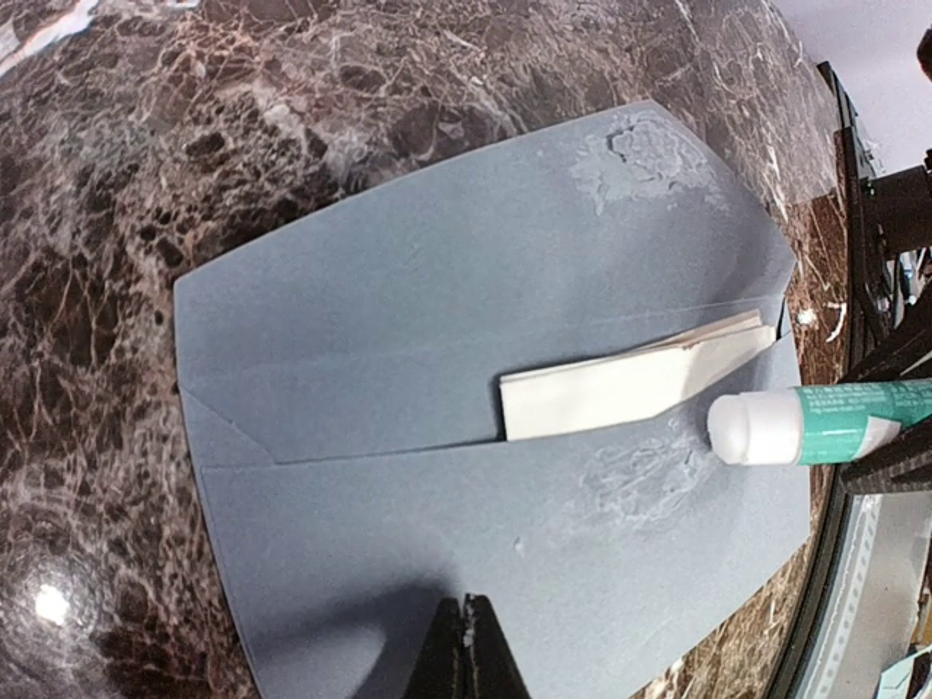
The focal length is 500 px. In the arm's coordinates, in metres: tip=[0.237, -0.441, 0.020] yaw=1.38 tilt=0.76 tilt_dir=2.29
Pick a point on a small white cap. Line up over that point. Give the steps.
Small white cap: pixel (755, 428)
Where the gripper would land: (454, 609)
Gap right in the image ≈ 0.078 m
Gap up in the image ≈ 0.035 m
Image right, in the arm's axes = (cos(yaw), sin(yaw)) = (cos(1.38), sin(1.38)) = (0.190, 0.982)
Image up, in the arm's axes = (-sin(yaw), cos(yaw)) = (-0.982, 0.190)
Move = gap right × image right + gap up × image up = 0.078 × (0.190, 0.982) + 0.035 × (-0.982, 0.190) = (-0.020, 0.083) m
Goal = tip + move = (0.237, -0.441) + (-0.020, 0.083) = (0.217, -0.358) m
Distance to move = √((-0.020)² + 0.083²) = 0.085 m
Lined up to begin with (within 0.02 m)? 0.085 ≥ 0.02, so no
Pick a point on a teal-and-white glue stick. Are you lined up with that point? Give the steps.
Teal-and-white glue stick: pixel (807, 425)
Where the gripper would land: (454, 609)
Gap right in the image ≈ 0.087 m
Gap up in the image ≈ 0.035 m
Image right, in the arm's axes = (cos(yaw), sin(yaw)) = (cos(1.38), sin(1.38)) = (0.190, 0.982)
Image up, in the arm's axes = (-sin(yaw), cos(yaw)) = (-0.982, 0.190)
Move = gap right × image right + gap up × image up = 0.087 × (0.190, 0.982) + 0.035 × (-0.982, 0.190) = (-0.018, 0.092) m
Goal = tip + move = (0.237, -0.441) + (-0.018, 0.092) = (0.219, -0.349) m
Distance to move = √((-0.018)² + 0.092²) = 0.094 m
Lined up (within 0.02 m)? 0.094 ≥ 0.02, so no
